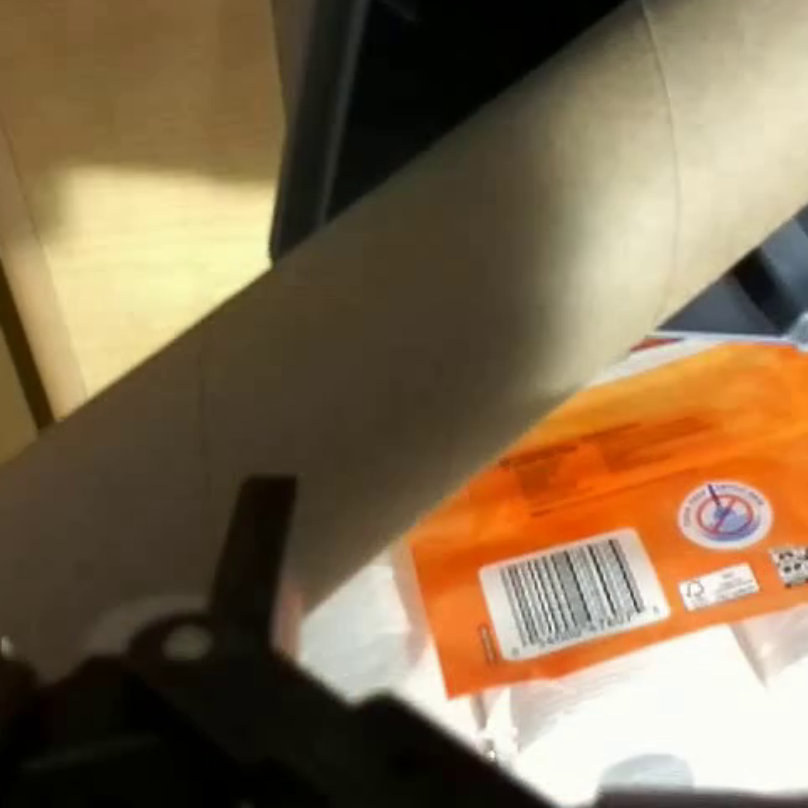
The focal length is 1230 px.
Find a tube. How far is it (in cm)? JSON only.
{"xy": [626, 161], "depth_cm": 18.7}
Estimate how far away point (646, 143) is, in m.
0.188
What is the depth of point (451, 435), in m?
0.187
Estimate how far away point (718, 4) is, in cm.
19.3
